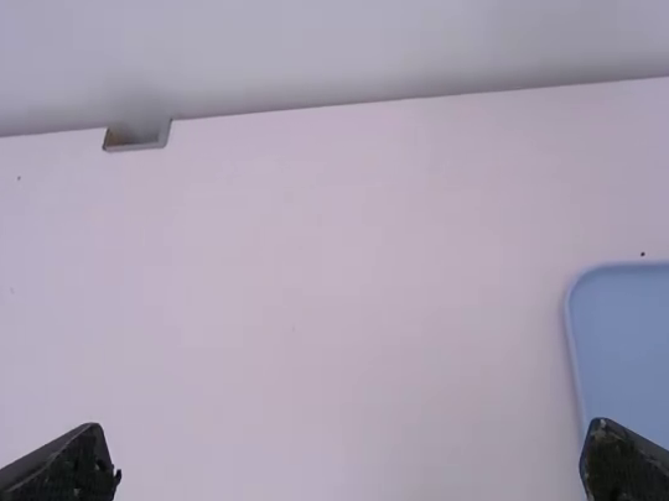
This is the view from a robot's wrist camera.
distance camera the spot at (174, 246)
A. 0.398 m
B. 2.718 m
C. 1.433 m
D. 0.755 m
A. 0.398 m
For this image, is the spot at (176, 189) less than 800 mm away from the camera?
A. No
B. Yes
B. Yes
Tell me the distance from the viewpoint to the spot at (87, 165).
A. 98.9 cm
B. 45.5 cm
B. 45.5 cm
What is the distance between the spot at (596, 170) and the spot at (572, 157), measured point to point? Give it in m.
0.020 m
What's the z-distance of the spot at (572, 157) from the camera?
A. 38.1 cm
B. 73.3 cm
A. 38.1 cm
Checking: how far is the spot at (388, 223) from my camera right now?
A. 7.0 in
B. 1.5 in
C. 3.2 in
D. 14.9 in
D. 14.9 in
